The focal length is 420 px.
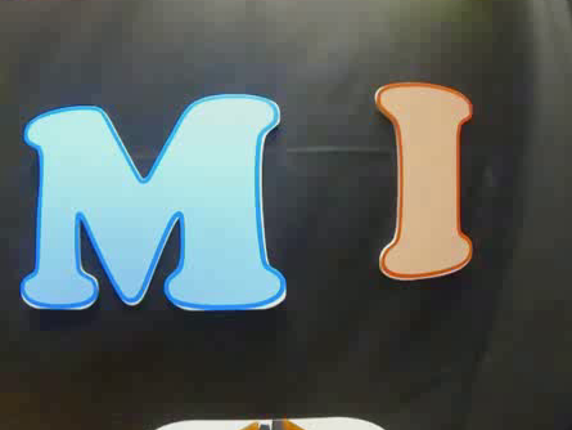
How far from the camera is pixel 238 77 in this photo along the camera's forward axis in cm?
51.0

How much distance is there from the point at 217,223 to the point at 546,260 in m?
0.477

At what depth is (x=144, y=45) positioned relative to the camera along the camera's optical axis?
1.659 feet

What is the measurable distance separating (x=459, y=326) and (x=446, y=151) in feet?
0.917

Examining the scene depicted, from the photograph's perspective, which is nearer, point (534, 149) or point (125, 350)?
point (125, 350)

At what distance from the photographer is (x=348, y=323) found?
51.4 cm

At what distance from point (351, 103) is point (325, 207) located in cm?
16.1

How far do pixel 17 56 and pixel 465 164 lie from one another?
69.1 centimetres

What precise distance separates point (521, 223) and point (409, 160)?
8.16 inches

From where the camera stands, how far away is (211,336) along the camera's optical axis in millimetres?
494

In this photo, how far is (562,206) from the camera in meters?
0.518

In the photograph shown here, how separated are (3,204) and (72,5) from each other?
1.194 ft

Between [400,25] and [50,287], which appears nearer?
[50,287]

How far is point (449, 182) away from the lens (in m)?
0.530

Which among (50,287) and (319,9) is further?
(319,9)

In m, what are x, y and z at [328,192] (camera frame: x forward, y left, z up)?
(0.511, -0.053, 0.032)

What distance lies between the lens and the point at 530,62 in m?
0.545

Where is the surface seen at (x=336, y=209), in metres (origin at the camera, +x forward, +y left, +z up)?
(0.512, -0.063, 0.009)

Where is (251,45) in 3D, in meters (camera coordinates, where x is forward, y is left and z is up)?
(0.516, 0.044, 0.262)

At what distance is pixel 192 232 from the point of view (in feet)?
1.577

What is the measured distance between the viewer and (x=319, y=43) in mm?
524
